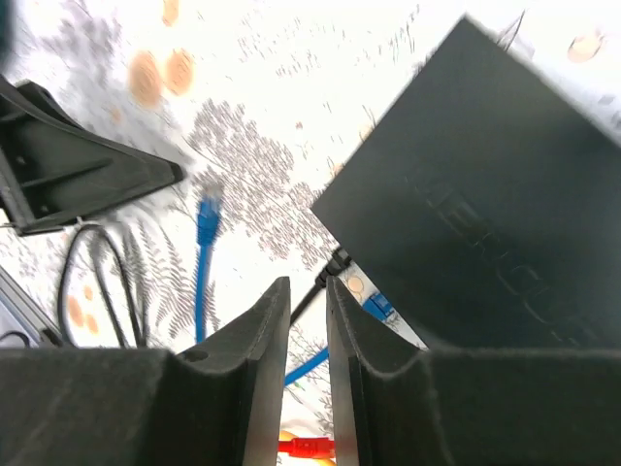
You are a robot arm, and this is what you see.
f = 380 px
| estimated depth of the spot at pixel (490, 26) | 5.8 in |
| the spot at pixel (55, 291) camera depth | 18.3 in |
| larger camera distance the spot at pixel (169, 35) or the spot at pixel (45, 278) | The spot at pixel (45, 278) |
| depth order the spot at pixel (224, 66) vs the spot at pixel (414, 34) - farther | The spot at pixel (224, 66) |
